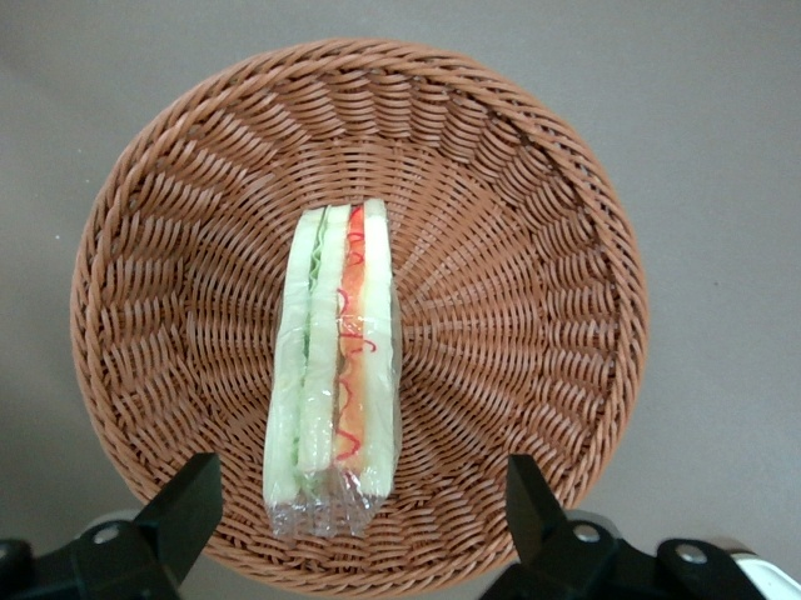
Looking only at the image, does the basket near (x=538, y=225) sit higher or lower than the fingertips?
higher
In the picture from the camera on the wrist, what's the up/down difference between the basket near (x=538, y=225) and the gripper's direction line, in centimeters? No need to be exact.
8 up
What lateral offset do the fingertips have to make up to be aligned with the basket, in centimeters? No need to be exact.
9 right
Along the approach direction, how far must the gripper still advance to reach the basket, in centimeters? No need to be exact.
13
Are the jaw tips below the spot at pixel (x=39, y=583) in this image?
no
